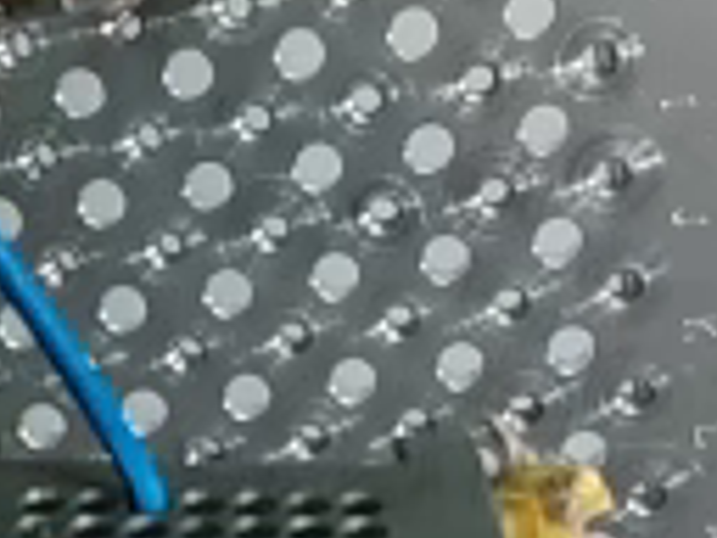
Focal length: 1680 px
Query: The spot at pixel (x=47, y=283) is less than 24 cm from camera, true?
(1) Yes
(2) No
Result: 2
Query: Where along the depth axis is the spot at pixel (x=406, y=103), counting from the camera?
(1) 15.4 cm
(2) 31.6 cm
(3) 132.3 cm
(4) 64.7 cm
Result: 2
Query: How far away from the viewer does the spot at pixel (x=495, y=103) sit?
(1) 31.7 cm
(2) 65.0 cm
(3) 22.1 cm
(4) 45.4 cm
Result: 1
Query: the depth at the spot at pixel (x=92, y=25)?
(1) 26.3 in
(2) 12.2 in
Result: 2
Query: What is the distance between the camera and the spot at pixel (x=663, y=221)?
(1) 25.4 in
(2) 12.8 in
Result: 2
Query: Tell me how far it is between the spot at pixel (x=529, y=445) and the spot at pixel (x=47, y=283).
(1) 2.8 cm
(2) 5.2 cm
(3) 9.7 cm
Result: 3
